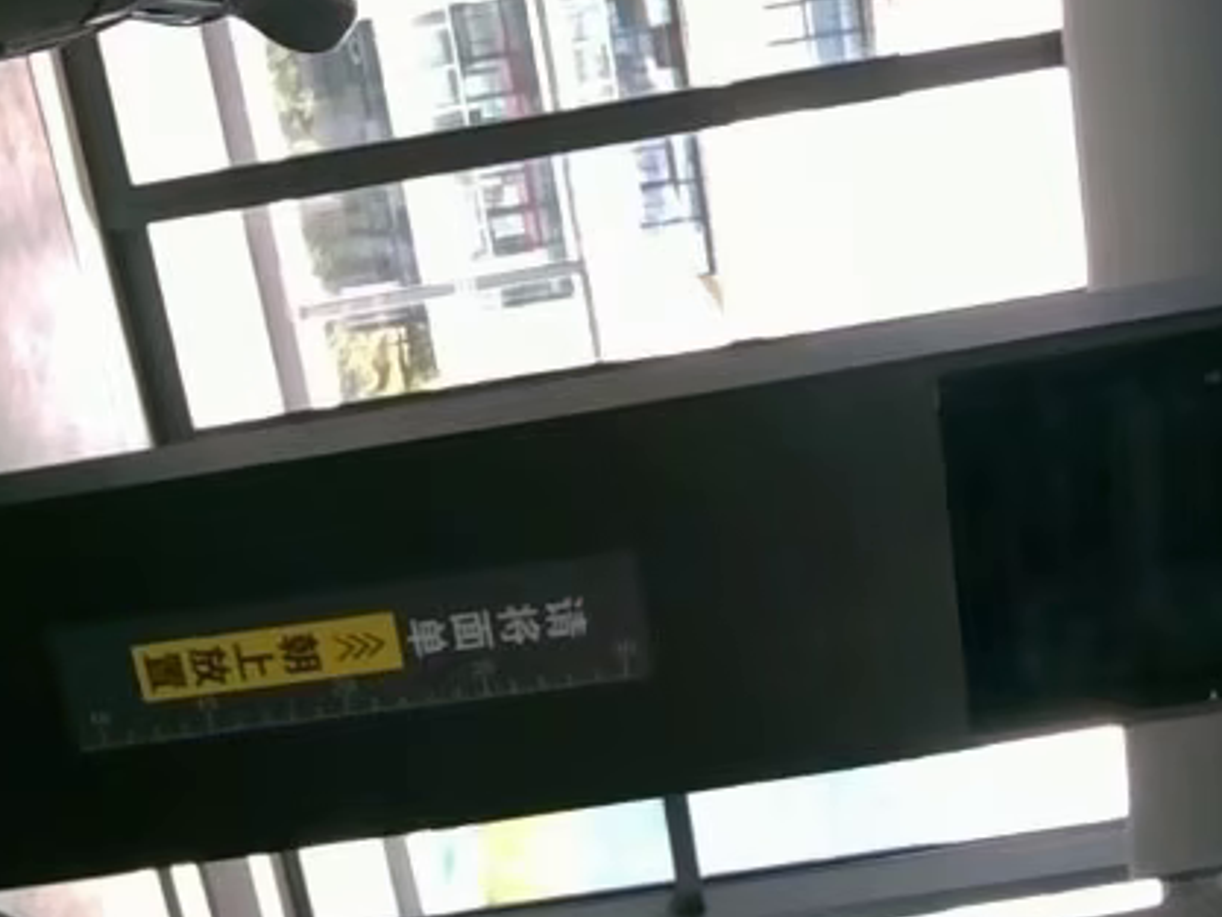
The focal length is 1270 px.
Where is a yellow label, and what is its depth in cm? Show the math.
Location: (297, 654)
Edges: (135, 677), (399, 639)
Apparent span = √((399 − 135)² + (677 − 639)²) = 267 px
Actual span ≈ 8.2 cm
Depth = focal length × actual span ÷ apparent span = 1270 × 8.2 ÷ 267 = 39.0 cm
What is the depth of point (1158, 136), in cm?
211.3
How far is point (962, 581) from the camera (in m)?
0.361
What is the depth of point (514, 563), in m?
0.367
